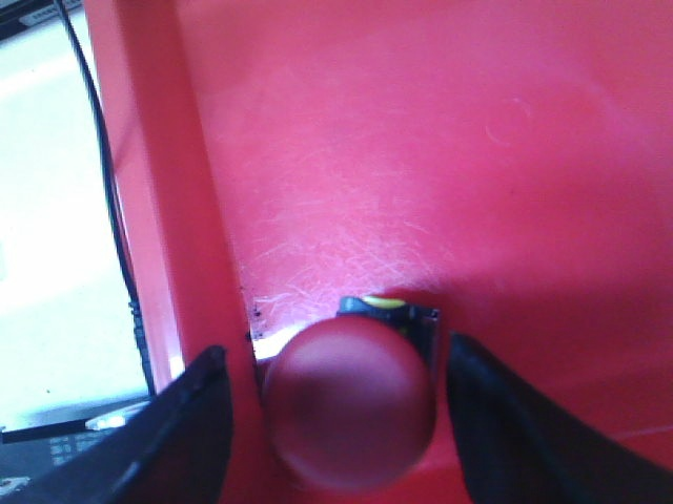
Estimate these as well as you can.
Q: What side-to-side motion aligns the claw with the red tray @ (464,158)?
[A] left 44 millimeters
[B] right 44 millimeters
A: [B] right 44 millimeters
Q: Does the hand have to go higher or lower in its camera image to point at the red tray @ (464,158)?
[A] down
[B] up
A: [B] up
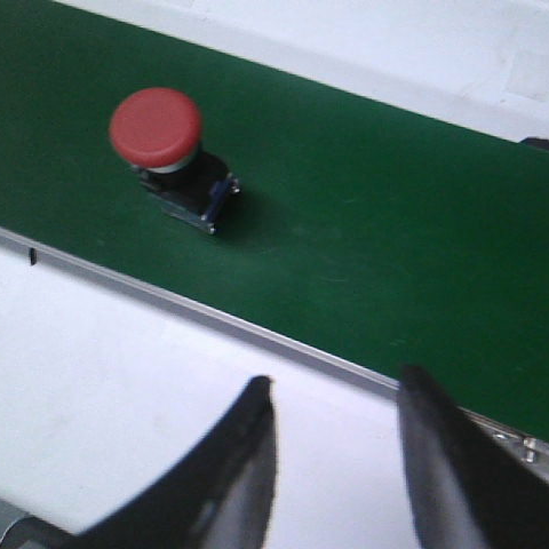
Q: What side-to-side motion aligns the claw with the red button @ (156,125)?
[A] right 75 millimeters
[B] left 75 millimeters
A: [B] left 75 millimeters
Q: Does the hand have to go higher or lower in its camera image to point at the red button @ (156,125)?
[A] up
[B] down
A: [A] up
